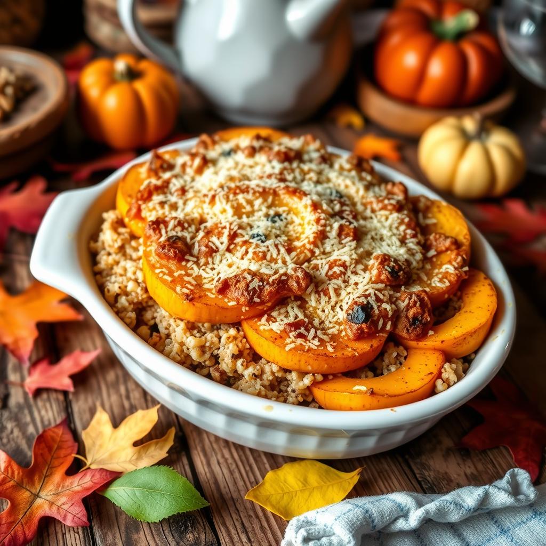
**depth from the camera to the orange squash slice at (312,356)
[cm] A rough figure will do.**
54 centimetres

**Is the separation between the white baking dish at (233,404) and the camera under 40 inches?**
yes

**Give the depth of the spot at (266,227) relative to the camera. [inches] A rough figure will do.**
23 inches

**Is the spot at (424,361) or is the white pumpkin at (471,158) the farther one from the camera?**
the white pumpkin at (471,158)

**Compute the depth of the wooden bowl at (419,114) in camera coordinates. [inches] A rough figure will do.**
34 inches

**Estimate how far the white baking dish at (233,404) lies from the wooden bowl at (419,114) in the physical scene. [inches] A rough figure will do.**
17 inches

